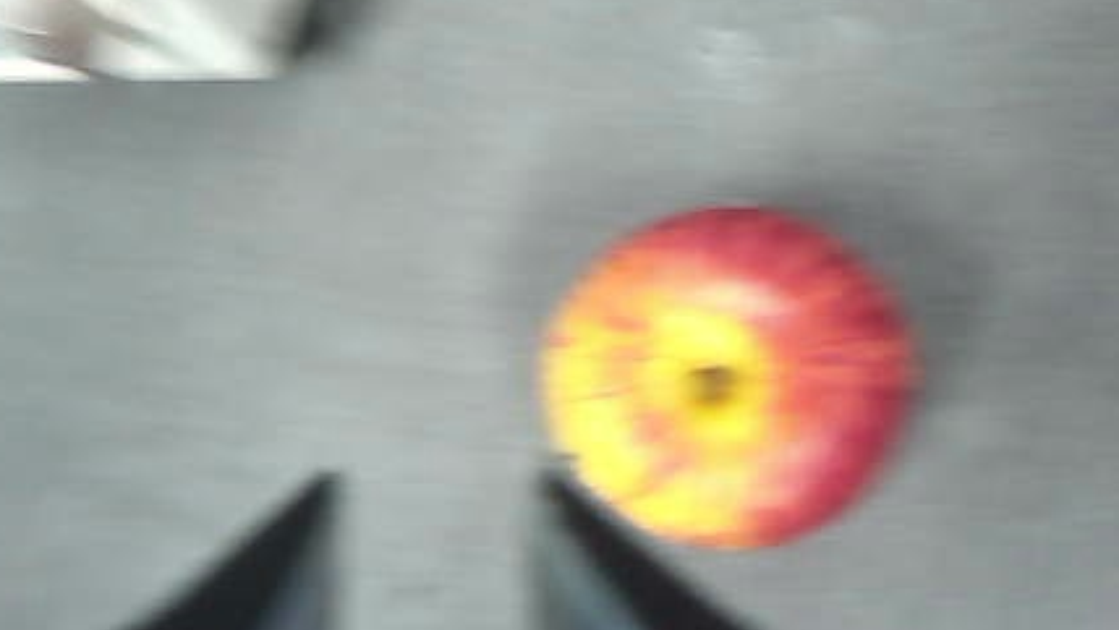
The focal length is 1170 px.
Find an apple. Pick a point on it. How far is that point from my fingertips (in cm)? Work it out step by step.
Where the fingertips would meet: pixel (443, 497), depth ≈ 13.4 cm
Apple: pixel (728, 364), depth ≈ 24.6 cm
Ahead = object depth − fingertip depth = 24.6 − 13.4 = 11.2 cm
Right of the fingertips ≈ 5.9 cm
Down from the fingertips ≈ -0.6 cm
Total distance = √(ahead² + right² + down²) = √(11.2² + 5.9² + (-0.6)²) = 12.7 cm
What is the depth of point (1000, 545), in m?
0.266
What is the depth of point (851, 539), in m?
0.277
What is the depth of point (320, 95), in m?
0.367
